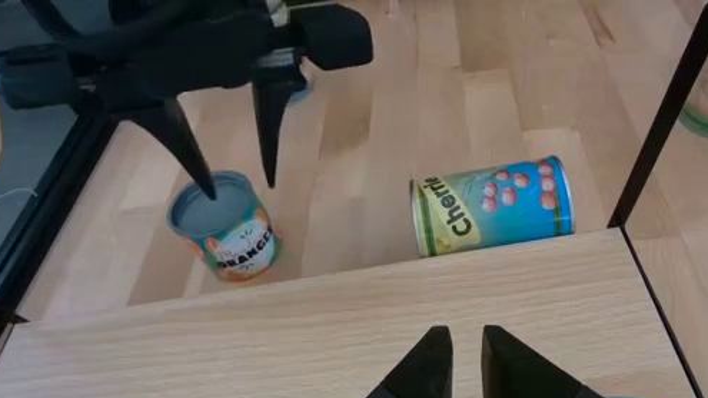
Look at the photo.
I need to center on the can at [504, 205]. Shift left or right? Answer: right
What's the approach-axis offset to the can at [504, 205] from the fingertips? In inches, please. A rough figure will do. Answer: 7 inches
